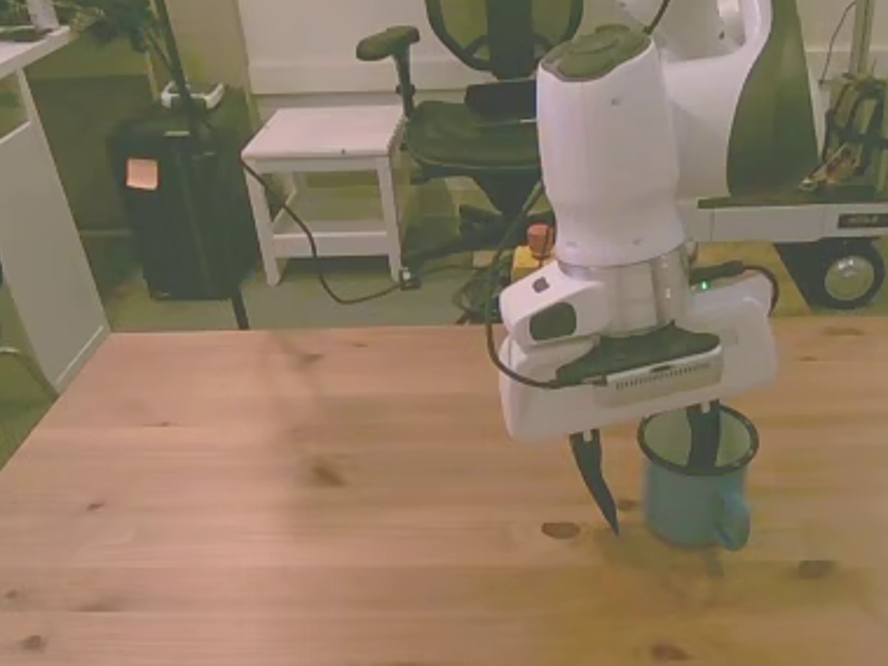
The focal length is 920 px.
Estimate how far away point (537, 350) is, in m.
0.62
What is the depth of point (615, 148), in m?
0.55
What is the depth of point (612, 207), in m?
0.57
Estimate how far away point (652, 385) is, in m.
0.65
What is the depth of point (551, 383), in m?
0.64
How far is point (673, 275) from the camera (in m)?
0.60
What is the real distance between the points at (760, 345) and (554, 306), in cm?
16.0
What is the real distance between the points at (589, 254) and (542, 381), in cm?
9.9
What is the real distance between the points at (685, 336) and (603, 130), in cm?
16.5
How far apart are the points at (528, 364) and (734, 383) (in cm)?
15.4
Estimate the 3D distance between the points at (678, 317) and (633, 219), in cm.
9.0
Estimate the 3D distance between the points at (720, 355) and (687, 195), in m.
0.12
